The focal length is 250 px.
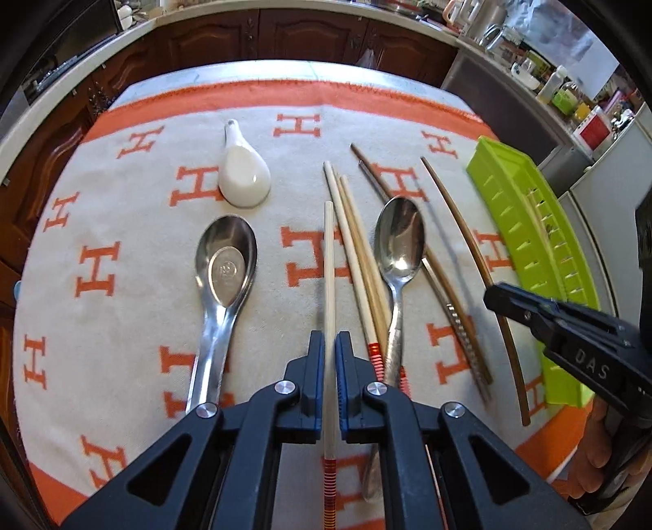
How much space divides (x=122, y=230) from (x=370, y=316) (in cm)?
19.7

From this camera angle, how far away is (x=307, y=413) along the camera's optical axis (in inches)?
2.78

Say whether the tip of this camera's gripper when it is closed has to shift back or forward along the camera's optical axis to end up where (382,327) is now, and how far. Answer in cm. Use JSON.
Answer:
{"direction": "forward", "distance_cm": 1.9}

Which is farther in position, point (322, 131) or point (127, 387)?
point (322, 131)

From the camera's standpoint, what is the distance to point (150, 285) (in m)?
0.14

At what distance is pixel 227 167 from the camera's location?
166 millimetres

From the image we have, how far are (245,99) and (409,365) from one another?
31.5 centimetres

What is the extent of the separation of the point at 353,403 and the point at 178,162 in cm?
22.7

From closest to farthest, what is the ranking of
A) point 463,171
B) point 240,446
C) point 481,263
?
point 240,446 → point 481,263 → point 463,171

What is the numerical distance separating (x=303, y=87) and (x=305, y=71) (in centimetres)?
8.1

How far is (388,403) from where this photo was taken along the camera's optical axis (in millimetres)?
70

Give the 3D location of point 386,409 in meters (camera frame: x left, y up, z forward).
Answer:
(-0.019, -0.041, 0.068)

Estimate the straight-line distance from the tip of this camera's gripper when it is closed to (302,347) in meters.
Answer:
0.02

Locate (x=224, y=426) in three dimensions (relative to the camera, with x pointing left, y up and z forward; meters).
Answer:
(0.031, -0.046, 0.062)

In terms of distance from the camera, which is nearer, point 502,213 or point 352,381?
point 352,381

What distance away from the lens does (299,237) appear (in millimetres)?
169

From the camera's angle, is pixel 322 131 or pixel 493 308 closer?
pixel 493 308

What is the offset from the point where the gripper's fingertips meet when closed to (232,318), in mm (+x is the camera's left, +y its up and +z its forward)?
(53, 11, 6)

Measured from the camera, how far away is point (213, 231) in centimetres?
14.8

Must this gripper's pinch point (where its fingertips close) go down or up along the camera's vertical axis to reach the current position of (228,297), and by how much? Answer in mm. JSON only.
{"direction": "up", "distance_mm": 23}

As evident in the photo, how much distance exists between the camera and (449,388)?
0.475 feet

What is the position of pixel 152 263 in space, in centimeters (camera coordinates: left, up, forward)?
(11.9, 0.9, 14.3)

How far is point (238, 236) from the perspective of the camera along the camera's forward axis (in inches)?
5.92

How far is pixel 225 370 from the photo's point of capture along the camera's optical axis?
128 millimetres

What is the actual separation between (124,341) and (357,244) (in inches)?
6.78

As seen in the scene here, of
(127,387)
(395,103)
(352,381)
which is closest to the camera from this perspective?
(352,381)

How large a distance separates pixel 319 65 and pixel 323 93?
14.3 centimetres
